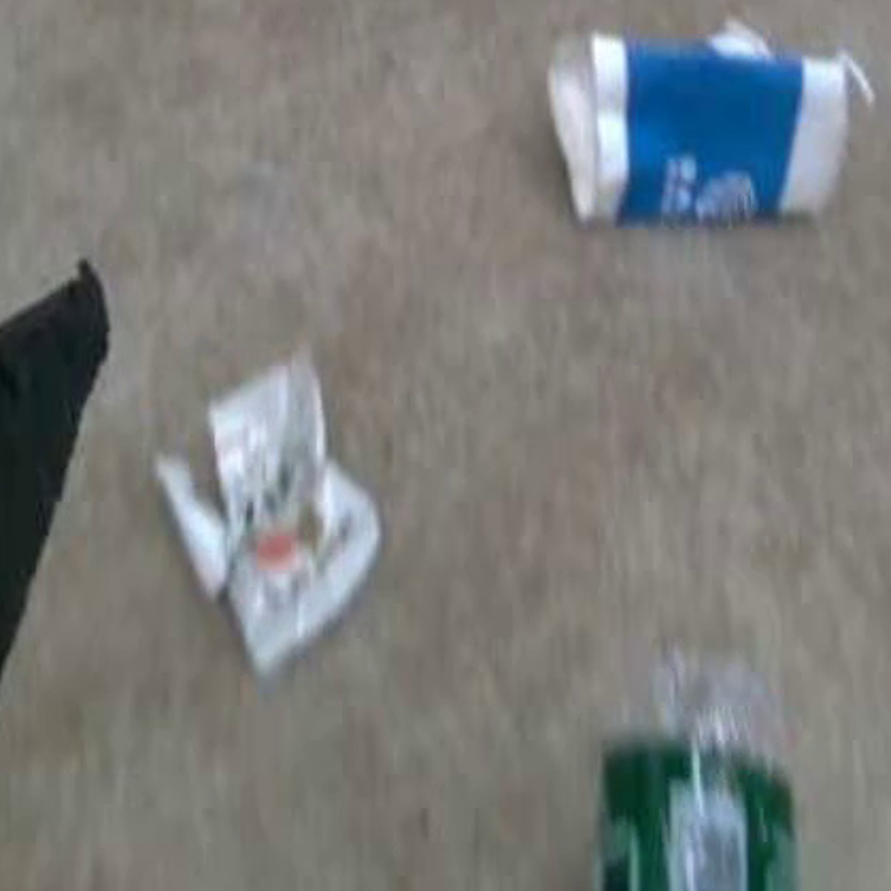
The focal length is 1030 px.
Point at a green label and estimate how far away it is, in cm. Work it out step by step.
Location: (696, 821)
Edge pixels: (602, 863), (793, 871)
Size in pixels = sqrt((793 - 602)**2 + (871 - 863)**2) = 191 px
Physical size ~ 5.3 cm
Depth = focal length * physical size / size in pixels = 1030 * 5.3 / 191 = 28.6 cm
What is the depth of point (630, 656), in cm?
36.3
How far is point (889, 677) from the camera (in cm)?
36.7
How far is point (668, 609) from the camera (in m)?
0.374
